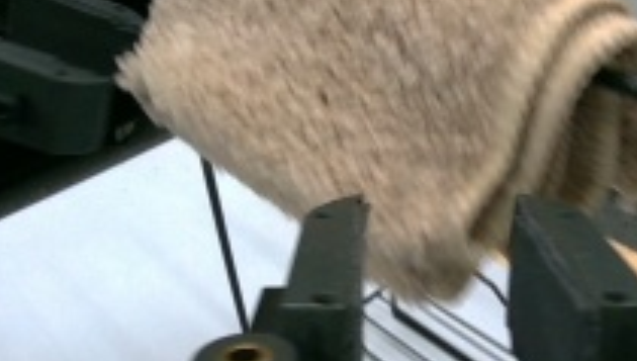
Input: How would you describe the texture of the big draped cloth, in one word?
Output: Fuzzy
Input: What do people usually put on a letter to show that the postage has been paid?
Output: A postage stamp
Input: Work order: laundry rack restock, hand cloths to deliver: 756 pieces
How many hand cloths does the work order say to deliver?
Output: 756 pieces
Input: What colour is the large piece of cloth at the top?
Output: Beige or light brown
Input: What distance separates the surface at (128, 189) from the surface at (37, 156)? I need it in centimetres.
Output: Straight line: 122.2 cm.
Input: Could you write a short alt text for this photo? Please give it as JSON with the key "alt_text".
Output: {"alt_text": "Close-up from a gripper's camera of soft fabric hanging above thin dark wires, with two dark jaws in the foreground."}
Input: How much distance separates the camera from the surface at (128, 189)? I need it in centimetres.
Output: Looks like 57.1 cm.
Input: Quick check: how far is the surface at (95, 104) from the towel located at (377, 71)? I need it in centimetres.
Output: approx 8.0 cm
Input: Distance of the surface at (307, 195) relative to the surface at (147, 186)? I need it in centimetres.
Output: ~44.1 cm
